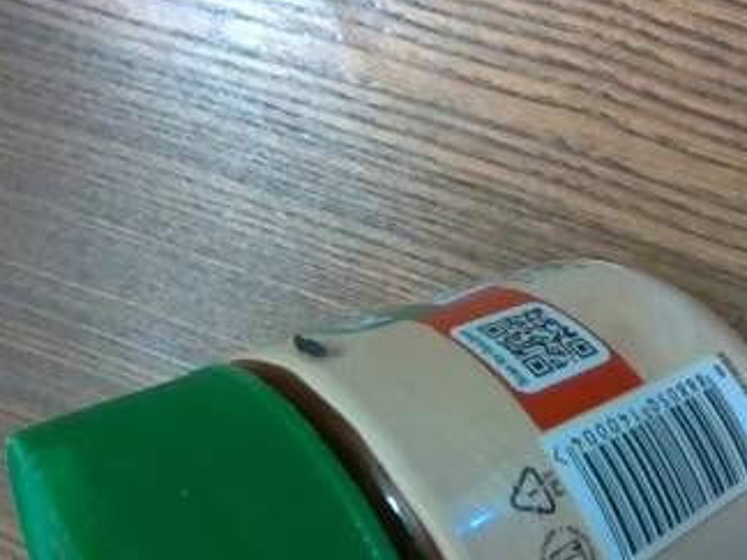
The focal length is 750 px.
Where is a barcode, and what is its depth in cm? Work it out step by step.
Pixel: (655, 455)
Edges: (632, 394), (695, 522)
Span in pixels = √((695 − 632)² + (522 − 394)²) = 143 px
True span ≈ 1.7 cm
Depth = focal length × true span ÷ span in pixels = 750 × 1.7 ÷ 143 = 8.9 cm
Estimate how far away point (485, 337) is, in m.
0.093
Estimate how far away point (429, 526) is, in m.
0.074
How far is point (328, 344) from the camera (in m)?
0.090
